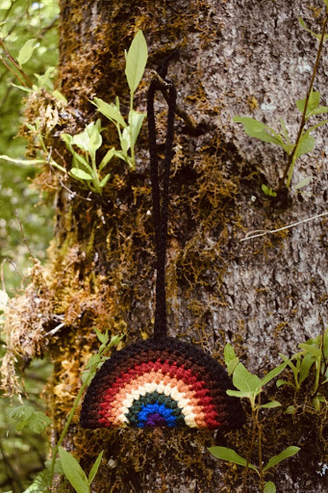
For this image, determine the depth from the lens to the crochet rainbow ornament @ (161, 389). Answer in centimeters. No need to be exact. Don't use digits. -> Thirty-nine centimetres
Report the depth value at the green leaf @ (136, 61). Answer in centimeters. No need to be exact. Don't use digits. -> Forty-one centimetres
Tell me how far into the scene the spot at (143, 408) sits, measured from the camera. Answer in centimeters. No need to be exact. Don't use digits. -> Thirty-eight centimetres
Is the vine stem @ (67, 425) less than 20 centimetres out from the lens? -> No
